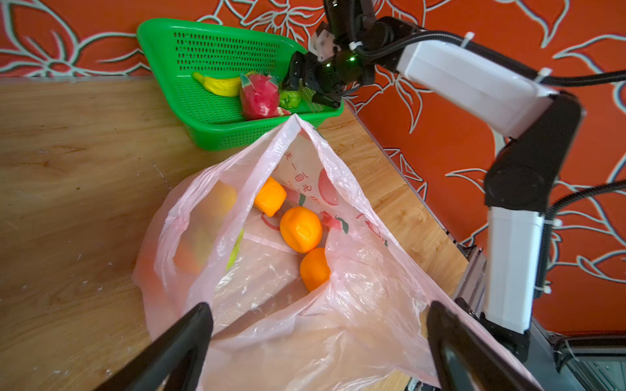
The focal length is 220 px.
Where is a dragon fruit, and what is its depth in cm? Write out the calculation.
Position in the image: (259, 96)
Opposite edges: (240, 97), (278, 92)
Span in pixels = sqrt((278 - 240)^2 + (97 - 92)^2) = 38 px
True span: about 8.1 cm
Distance from the camera = focal length * true span / span in pixels = 220 * 8.1 / 38 = 46.9 cm
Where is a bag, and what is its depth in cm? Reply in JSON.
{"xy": [355, 305], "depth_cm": 31.1}
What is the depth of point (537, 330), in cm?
59.8
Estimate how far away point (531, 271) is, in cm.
29.7
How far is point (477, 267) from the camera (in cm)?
61.5
